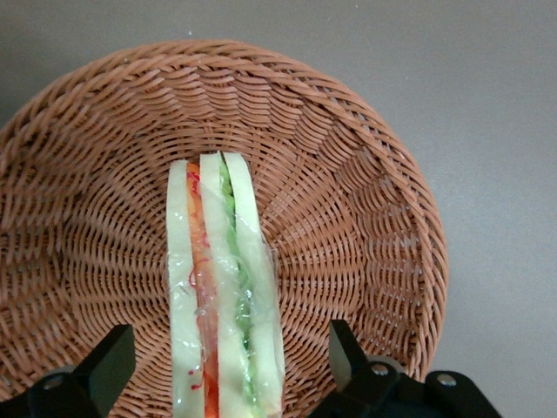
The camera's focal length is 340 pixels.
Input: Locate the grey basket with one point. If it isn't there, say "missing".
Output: missing
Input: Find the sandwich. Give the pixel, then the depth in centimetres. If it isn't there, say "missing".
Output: (225,287), 15.9 centimeters
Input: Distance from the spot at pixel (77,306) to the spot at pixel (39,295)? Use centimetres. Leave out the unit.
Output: 2.5
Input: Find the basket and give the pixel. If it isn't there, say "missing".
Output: (365,165)
